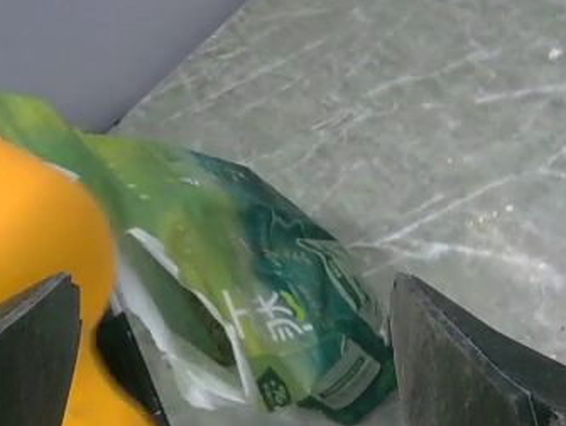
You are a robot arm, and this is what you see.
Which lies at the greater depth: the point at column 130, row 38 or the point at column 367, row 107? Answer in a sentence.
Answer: The point at column 130, row 38 is the more distant one.
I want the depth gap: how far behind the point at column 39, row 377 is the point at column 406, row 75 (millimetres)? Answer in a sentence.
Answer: The point at column 406, row 75 is farther by 470 mm.
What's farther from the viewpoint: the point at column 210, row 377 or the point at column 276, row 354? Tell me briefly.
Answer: The point at column 276, row 354.
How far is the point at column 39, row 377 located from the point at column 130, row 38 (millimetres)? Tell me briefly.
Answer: roughly 693 mm
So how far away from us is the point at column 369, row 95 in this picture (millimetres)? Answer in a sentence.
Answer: It's roughly 603 mm from the lens.
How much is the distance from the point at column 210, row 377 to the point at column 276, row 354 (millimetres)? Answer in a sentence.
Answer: The distance is about 57 mm.
